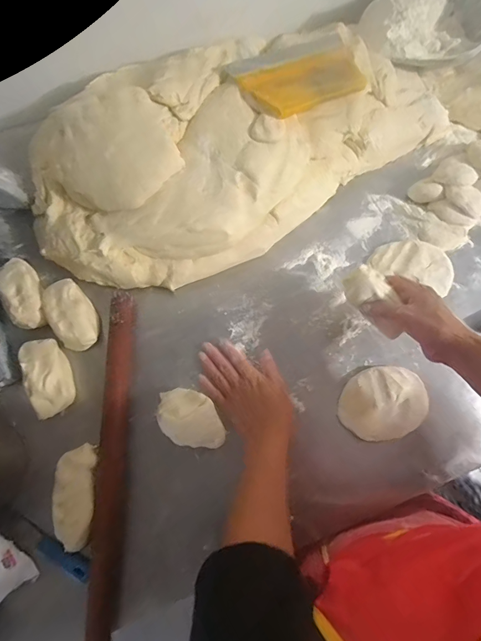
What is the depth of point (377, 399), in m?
0.50
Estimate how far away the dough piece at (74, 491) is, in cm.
46.9
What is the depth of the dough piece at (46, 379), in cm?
51.6
